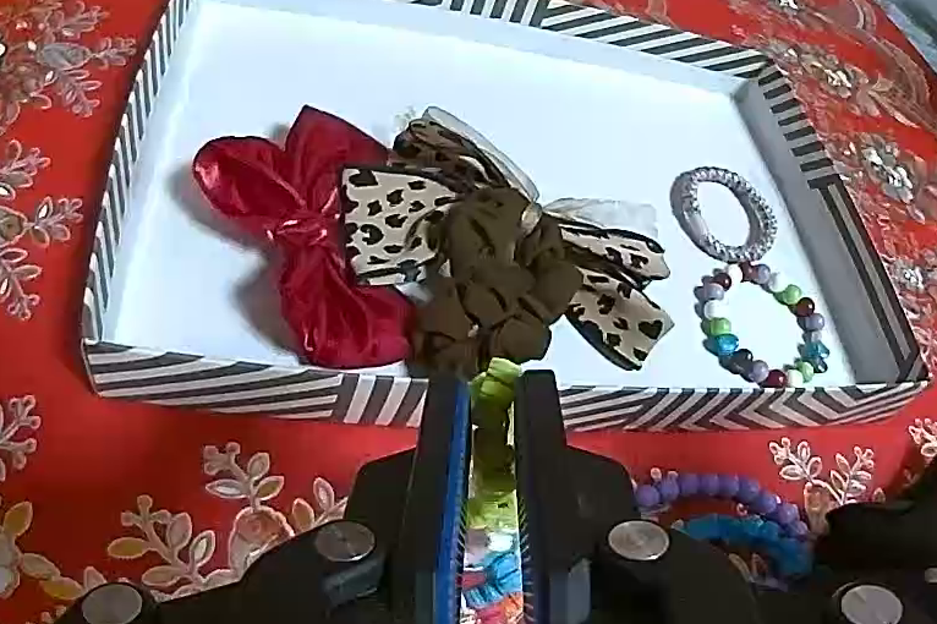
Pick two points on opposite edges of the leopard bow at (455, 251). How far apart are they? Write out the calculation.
Real size: about 13.4 cm
Edges: (341, 183), (642, 364)
Apparent size = sqrt((642 - 341)^2 + (364 - 183)^2) = 351 px
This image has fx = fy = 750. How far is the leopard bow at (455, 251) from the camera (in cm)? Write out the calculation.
Distance from the camera = focal length * real size / apparent size = 750 * 13.4 / 351 = 28.6 cm
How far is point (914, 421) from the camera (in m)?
0.32
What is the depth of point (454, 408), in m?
0.11
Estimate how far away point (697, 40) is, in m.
0.42
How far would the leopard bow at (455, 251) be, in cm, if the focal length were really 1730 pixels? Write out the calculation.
Distance from the camera = focal length * real size / apparent size = 1730 * 13.4 / 351 = 66.0 cm
